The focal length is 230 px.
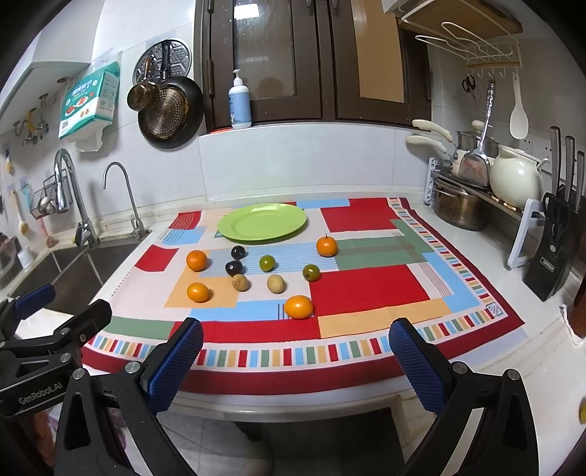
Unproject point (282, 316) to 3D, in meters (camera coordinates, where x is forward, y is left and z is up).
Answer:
(0.302, 0.018, -0.090)

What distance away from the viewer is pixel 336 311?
305 millimetres

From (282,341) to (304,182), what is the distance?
0.50 meters

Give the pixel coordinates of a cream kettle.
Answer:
[516, 181]

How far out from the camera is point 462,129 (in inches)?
21.17

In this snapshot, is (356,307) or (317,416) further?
(356,307)

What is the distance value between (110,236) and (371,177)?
930 millimetres

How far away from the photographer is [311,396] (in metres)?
0.20

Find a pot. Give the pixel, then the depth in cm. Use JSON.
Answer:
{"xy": [457, 208], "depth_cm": 50.2}

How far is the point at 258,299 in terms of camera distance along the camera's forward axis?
13.16 inches

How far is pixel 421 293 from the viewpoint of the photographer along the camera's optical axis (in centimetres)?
31.9

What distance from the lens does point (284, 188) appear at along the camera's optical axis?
0.65 metres

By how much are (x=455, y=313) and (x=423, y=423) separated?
7.20 inches

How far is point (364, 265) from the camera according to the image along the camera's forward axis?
396mm

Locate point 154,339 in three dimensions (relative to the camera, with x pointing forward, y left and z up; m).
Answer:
(0.259, 0.203, -0.125)

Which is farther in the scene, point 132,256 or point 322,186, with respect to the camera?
point 322,186

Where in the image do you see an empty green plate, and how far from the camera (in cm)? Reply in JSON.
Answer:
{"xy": [262, 221], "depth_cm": 57.3}

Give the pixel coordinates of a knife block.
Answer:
(560, 251)

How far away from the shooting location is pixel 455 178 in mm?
494

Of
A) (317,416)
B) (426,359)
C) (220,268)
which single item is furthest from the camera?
(220,268)

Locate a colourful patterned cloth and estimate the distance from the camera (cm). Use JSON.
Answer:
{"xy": [370, 289], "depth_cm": 34.1}

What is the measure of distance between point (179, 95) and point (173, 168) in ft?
0.76
